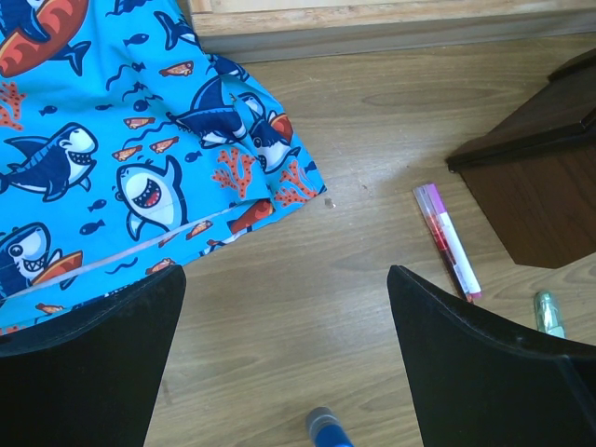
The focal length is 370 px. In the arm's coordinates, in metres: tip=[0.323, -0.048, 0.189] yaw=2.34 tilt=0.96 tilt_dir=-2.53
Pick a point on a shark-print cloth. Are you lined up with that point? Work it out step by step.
Shark-print cloth: at (147, 153)
Spot straight below the gripper: (249, 263)
Error right in the image ≈ -0.084 m
Error up in the image ≈ 0.091 m
Image right, in the arm's axes = (cos(yaw), sin(yaw)) = (cos(2.34), sin(2.34)) = (-0.696, 0.718)
Image up, in the arm's axes = (-sin(yaw), cos(yaw)) = (-0.718, -0.696)
Move = error right * image right + error up * image up = -0.084 * (-0.696, 0.718) + 0.091 * (-0.718, -0.696) = (-0.007, -0.124) m
Target = tip + move = (0.323, -0.048) + (-0.007, -0.124) = (0.316, -0.172) m
Distance to move = sqrt((-0.007)^2 + (-0.124)^2) = 0.124 m
Lined up (within 0.02 m)? 0.124 >= 0.02, so no
